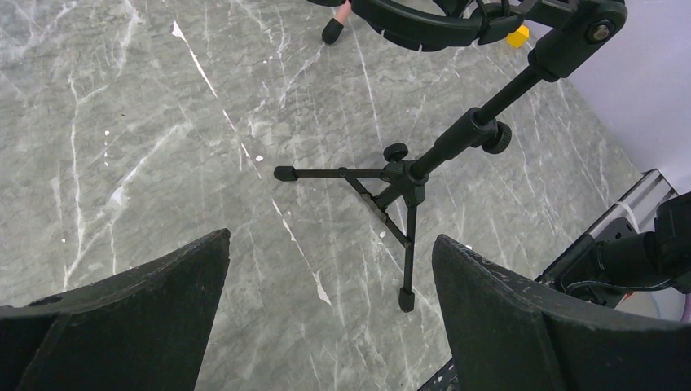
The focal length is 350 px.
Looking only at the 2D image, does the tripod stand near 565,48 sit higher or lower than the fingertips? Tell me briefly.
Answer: In the 2D image, the tripod stand near 565,48 appears higher than the fingertips.
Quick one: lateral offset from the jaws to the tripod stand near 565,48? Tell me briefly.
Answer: 108 millimeters to the right.
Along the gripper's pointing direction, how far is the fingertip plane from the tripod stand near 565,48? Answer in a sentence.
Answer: That'd be 77 millimeters.
